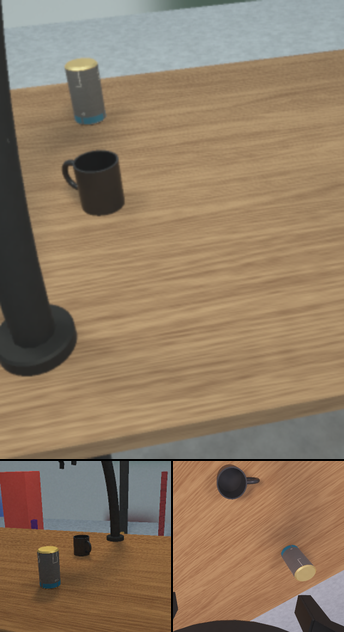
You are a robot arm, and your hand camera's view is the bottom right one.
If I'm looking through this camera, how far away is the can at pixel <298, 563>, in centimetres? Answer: 47.6 cm
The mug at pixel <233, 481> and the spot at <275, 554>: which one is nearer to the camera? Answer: the mug at pixel <233, 481>
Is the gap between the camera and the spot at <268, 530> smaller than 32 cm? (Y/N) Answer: N
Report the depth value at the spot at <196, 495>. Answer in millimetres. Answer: 393 mm
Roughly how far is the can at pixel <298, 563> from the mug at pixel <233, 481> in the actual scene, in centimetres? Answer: 30.3 cm
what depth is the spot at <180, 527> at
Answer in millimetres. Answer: 426 mm
